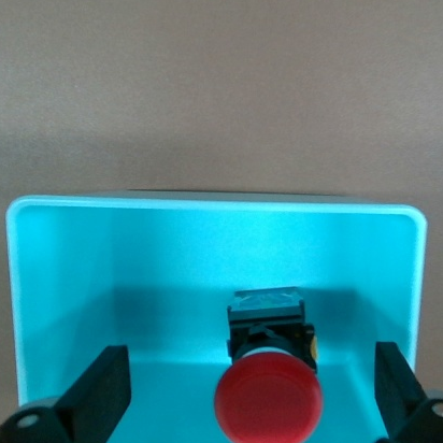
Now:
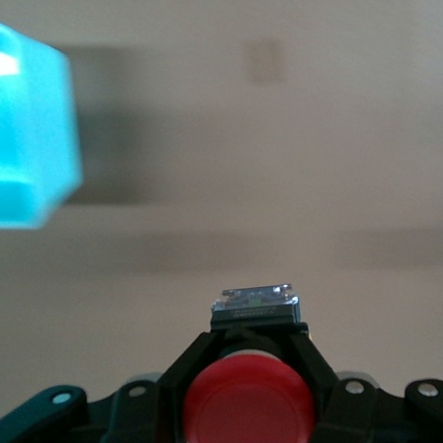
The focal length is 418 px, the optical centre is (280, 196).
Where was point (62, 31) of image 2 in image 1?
[361, 176]
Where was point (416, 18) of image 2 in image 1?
out of view
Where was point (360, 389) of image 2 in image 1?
on the gripper
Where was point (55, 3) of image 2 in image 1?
[357, 143]
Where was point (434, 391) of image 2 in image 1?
on the gripper
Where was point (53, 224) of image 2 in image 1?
hidden
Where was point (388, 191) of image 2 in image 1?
out of view
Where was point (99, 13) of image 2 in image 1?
[410, 155]
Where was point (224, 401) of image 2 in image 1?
on the gripper
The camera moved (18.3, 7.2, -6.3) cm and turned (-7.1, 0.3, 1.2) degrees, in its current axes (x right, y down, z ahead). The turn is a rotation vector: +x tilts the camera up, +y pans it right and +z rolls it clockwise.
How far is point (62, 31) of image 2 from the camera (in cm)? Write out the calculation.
Same point in image 1: (361, 176)
Lens distortion: small
With the camera's turn undone = (361, 176) rotated by (7.1, -0.3, -1.2) degrees = (359, 122)
Parallax in x = 359 − 62 = 297 px
Pixels from centre = 359 − 280 = 79 px
Depth = (focal length × move right − pixels from centre × move ahead) / parallax = (418 × 18.3 − 79 × (-6.3)) / 297 = (7649.4 − (-497.7)) / 297 = 8147.1 / 297 = 27.4 cm
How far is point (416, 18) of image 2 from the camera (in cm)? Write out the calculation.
Same point in image 1: out of view, so can't triangulate
Estimated depth ≈ 27.9 cm
